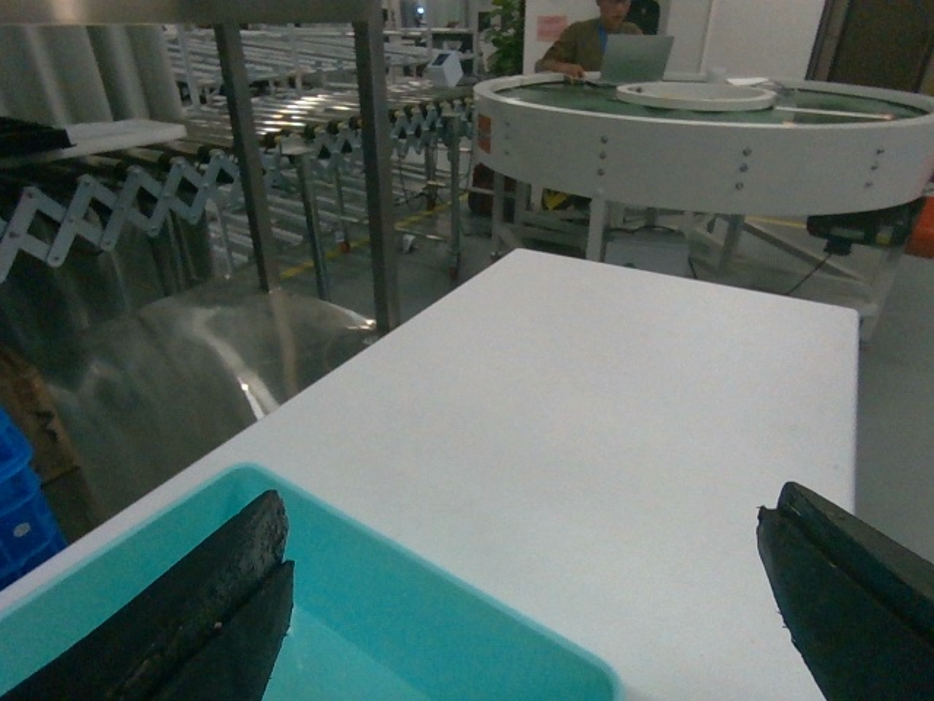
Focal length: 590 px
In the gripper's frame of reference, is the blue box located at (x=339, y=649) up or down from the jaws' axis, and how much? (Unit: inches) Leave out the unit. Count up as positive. -9.6
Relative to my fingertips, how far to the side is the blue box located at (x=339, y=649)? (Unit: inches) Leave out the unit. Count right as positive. -3.5
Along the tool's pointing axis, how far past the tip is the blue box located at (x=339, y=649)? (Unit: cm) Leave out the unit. 13.4
